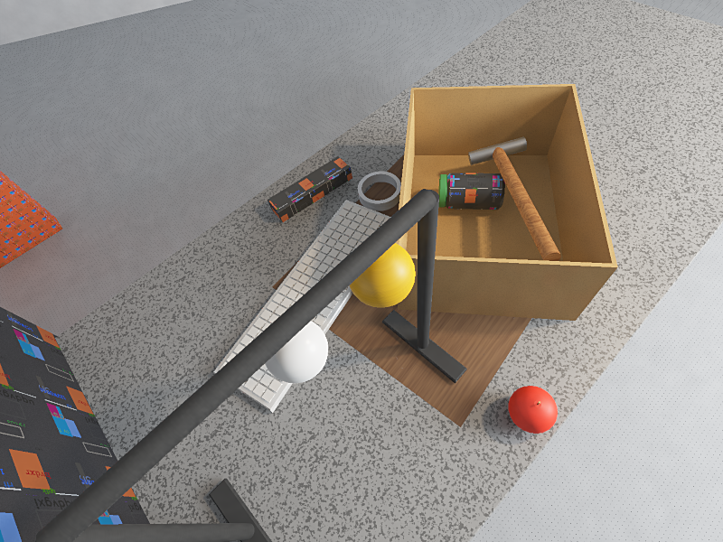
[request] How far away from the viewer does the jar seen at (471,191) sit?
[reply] ~0.773 metres
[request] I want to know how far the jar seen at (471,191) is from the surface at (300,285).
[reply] ~0.372 metres
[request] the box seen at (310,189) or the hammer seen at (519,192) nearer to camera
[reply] the hammer
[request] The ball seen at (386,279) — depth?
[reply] ~0.364 metres
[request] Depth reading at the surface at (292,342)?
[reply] ~0.328 metres
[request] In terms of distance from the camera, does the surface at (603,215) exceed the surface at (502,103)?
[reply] no
